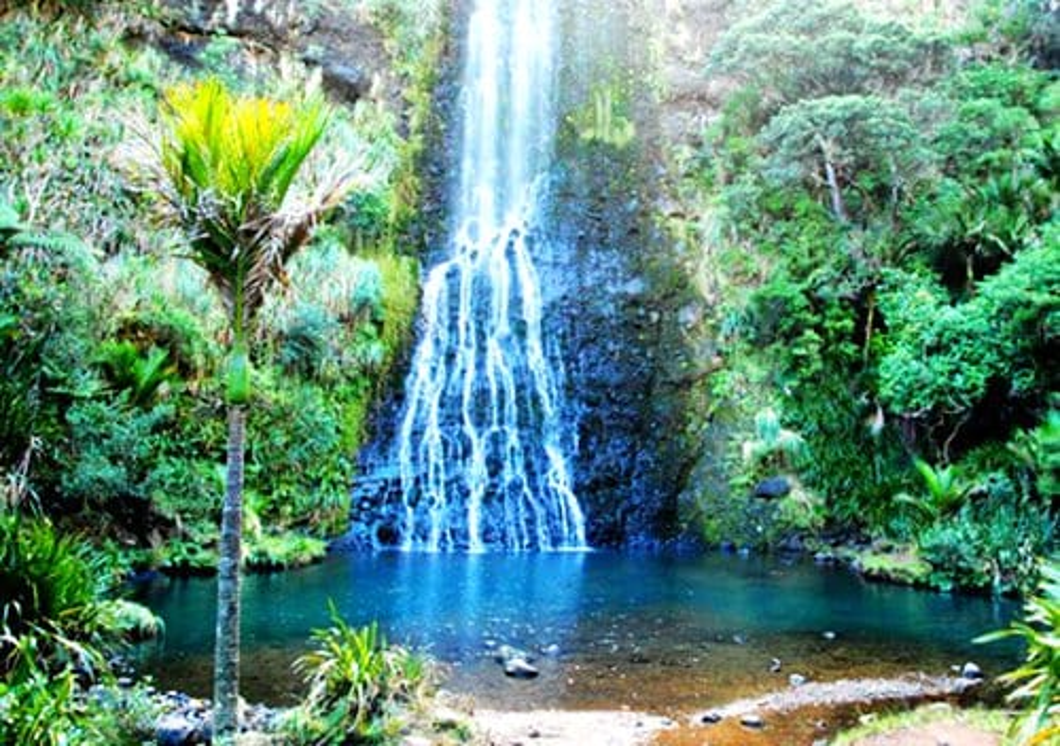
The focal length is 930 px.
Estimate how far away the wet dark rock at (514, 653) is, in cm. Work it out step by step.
Endpoints: (494, 655), (530, 653)
True size ≈ 35.4 cm
Size in the image = sqrt((530 - 494)^2 + (655 - 653)^2) = 36 px
Depth = focal length * true size / size in the image = 930 * 35.4 / 36 = 914.5 cm
